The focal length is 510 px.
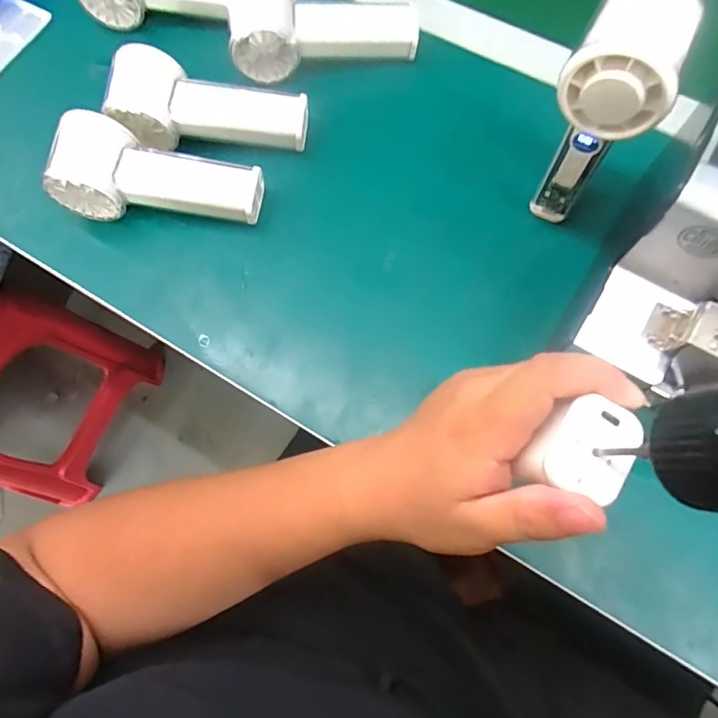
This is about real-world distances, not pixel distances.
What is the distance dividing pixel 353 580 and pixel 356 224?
0.279 metres

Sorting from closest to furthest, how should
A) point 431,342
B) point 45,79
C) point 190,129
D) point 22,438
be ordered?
point 431,342
point 190,129
point 45,79
point 22,438

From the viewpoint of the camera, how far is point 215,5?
0.414 meters

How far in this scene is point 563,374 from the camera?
7.53 inches

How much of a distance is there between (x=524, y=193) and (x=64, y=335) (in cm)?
74.9

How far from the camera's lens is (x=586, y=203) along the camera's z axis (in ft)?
1.259

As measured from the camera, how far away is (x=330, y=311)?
371 millimetres

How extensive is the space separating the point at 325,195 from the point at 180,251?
122mm

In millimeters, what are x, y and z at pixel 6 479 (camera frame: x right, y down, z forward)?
(-591, 202, 848)

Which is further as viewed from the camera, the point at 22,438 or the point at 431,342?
the point at 22,438

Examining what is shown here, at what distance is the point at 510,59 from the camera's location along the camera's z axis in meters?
0.419

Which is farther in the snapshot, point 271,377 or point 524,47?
point 524,47

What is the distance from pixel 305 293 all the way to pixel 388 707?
0.266m

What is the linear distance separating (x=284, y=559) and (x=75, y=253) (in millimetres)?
300

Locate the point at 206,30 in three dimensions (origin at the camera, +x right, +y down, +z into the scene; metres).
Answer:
(-0.140, -0.301, 0.464)

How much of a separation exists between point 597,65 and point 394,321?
0.189 metres

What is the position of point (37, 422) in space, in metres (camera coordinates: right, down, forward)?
(-0.683, 0.135, 1.073)

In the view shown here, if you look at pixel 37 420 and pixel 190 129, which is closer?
pixel 190 129

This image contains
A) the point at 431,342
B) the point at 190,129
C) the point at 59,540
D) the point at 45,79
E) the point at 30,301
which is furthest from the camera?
the point at 30,301

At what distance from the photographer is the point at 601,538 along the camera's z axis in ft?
1.042

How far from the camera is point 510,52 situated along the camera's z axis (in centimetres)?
42.0

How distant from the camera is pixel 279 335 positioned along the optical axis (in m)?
0.367

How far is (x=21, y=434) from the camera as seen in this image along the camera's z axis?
108.9 cm
